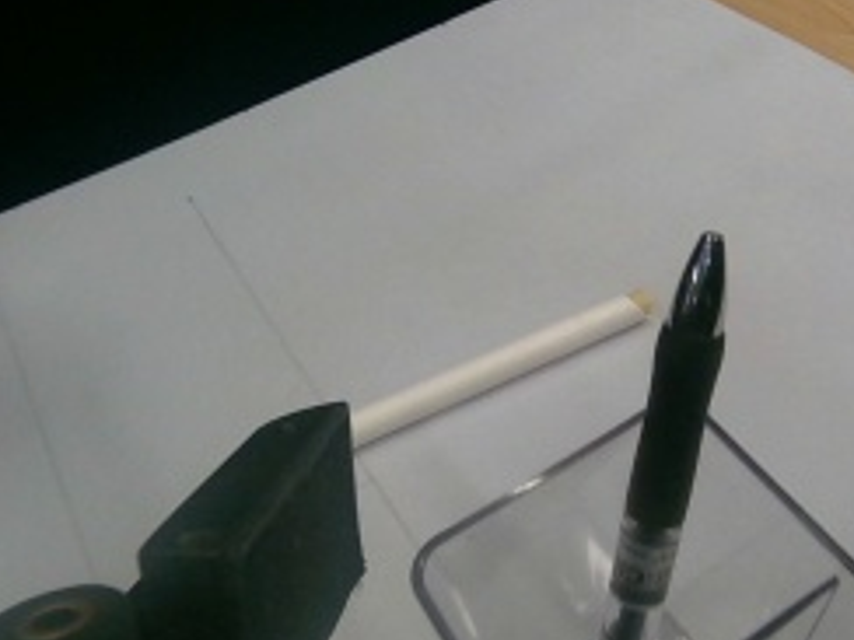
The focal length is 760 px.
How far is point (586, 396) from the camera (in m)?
0.273
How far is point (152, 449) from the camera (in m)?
0.276
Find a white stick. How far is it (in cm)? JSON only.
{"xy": [586, 330], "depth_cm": 27.9}
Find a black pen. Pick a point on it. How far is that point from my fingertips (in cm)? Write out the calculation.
Where the fingertips would meet: pixel (604, 452), depth ≈ 11.2 cm
Black pen: pixel (691, 337), depth ≈ 12.6 cm
Forward = object depth - fingertip depth = 12.6 - 11.2 = 1.4 cm
Right of the fingertips ≈ 1.5 cm
Down from the fingertips ≈ -1.8 cm
Distance = sqrt(forward^2 + right^2 + down^2) = sqrt(1.4^2 + 1.5^2 + (-1.8)^2) = 2.7 cm
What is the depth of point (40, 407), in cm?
29.3
